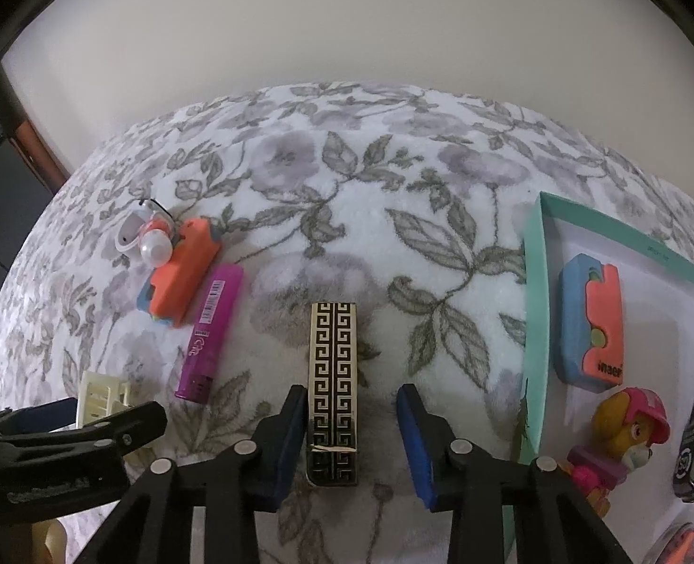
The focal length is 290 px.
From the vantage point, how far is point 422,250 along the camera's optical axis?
160 mm

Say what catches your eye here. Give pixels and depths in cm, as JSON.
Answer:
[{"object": "black-and-gold Greek-key patterned rectangular case", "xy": [333, 385], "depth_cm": 11.1}, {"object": "blue-and-orange block", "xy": [590, 332], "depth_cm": 10.0}, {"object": "teal-rimmed tray", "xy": [535, 314], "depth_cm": 11.4}, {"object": "floral fleece blanket", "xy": [299, 181], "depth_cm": 20.7}]

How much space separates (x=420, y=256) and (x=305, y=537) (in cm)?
15.5

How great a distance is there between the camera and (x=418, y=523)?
3.50 inches

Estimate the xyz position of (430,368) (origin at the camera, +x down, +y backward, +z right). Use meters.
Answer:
(0.039, -0.126, 0.039)

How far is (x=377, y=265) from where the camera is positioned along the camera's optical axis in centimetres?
15.9

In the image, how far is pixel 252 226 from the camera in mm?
189

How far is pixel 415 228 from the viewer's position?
169 mm

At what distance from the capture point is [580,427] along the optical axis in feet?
0.30

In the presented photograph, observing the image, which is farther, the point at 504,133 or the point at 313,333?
the point at 504,133

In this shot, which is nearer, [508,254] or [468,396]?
[468,396]

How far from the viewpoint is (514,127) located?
22.7cm

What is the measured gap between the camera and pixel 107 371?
5.78 inches

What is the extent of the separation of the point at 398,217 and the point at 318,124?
0.501 feet

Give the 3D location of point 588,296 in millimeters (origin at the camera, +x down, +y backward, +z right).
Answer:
(3, -109, 121)

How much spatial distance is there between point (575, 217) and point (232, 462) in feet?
0.68

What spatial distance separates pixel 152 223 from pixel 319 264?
11.5 centimetres

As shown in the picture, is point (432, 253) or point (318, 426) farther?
point (432, 253)
